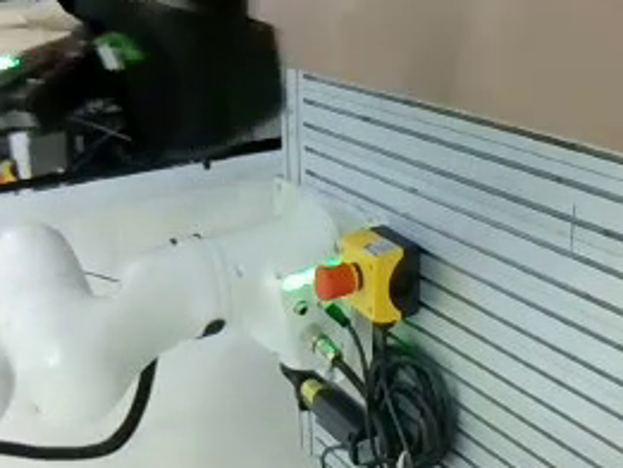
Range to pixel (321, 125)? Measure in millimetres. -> Approx. 1038 millimetres
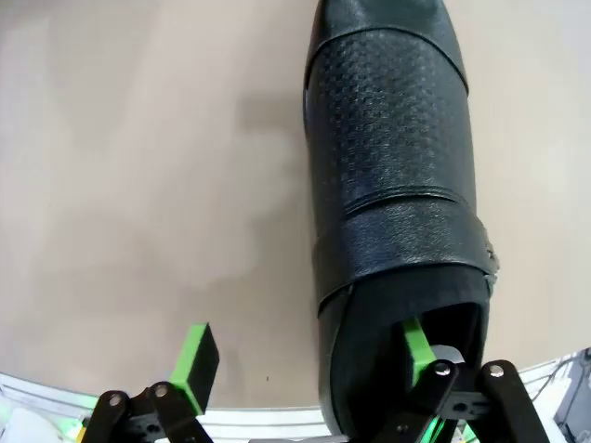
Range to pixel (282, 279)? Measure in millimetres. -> Approx. 191 millimetres
